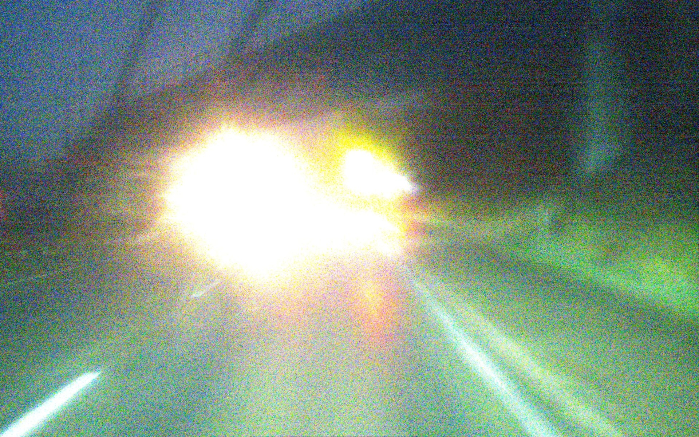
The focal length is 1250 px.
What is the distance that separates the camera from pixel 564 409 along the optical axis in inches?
364

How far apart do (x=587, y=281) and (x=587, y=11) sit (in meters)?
18.5

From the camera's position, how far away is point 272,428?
8255 millimetres

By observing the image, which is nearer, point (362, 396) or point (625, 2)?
point (362, 396)

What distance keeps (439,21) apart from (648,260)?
19.6 metres

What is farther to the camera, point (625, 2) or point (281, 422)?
point (625, 2)

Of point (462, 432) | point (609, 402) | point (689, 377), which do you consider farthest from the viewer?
point (689, 377)

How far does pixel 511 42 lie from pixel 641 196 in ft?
61.2

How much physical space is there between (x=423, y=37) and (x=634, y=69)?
10.9 meters

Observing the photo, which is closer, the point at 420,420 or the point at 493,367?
the point at 420,420

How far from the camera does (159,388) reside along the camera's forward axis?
32.5 feet

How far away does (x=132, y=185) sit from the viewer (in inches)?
2838

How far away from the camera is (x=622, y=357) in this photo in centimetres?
1086

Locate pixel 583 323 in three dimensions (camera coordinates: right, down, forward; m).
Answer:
(2.58, 1.19, 13.65)

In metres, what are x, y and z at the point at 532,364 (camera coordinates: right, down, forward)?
(1.67, 1.34, 11.24)

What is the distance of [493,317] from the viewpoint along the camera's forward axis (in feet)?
48.4

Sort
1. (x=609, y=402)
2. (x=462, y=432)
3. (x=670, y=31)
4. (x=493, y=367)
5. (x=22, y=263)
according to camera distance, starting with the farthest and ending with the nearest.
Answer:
(x=670, y=31) > (x=22, y=263) > (x=493, y=367) > (x=609, y=402) > (x=462, y=432)

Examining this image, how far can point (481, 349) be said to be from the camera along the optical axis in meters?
12.6

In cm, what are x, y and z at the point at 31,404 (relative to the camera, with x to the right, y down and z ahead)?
(-223, 134, 881)

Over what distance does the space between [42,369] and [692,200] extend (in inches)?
444

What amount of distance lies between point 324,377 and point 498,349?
232 centimetres

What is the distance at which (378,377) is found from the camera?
1065 centimetres

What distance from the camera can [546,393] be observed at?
10.1 metres
